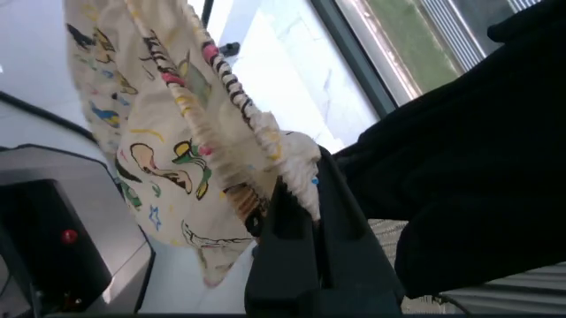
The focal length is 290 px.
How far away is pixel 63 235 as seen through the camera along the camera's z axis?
0.61 meters

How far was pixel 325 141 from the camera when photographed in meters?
1.36

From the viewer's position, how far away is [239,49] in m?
1.32

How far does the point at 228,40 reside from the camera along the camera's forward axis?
4.206ft

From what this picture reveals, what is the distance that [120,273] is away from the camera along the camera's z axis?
0.63m
